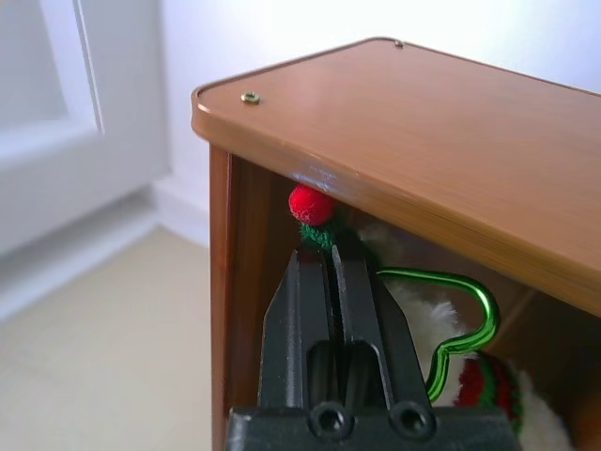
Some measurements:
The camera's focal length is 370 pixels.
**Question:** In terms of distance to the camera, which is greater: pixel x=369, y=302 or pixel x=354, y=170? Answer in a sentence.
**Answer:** Pixel x=354, y=170 sits farther back.

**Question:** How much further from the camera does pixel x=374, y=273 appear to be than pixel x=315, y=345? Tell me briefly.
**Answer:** About 0.022 meters.

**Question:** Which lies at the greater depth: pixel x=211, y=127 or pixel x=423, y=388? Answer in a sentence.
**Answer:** The farther one is pixel x=211, y=127.

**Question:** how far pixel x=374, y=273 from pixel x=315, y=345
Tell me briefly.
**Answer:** Straight line: 0.029 meters.

